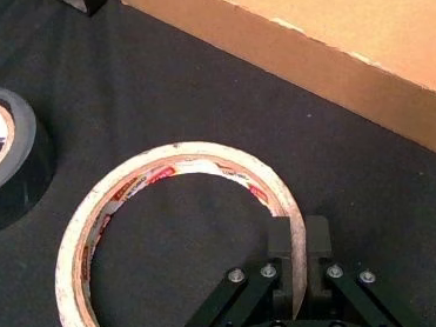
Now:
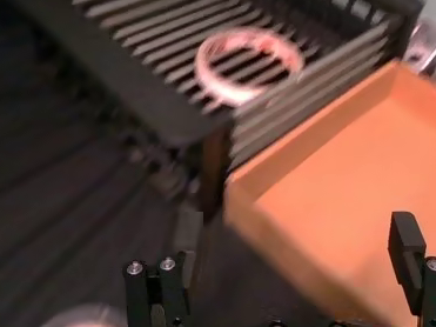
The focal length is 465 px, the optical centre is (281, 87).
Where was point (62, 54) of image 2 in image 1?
out of view
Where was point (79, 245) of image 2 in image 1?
out of view
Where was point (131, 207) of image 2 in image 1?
[11, 13]
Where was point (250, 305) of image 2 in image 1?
[161, 69]
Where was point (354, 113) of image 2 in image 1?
out of view
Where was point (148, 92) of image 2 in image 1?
out of view
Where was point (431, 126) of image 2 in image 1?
out of view
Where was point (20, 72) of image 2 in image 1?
out of view
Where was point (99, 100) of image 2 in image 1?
out of view
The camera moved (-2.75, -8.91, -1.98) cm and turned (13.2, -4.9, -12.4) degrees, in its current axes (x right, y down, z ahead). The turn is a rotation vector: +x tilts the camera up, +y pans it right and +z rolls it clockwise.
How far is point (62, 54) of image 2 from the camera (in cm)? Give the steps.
Same point in image 1: out of view, so can't triangulate
Depth ≈ 37.4 cm
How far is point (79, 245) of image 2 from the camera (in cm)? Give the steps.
Same point in image 1: out of view, so can't triangulate
Depth ≈ 27.8 cm
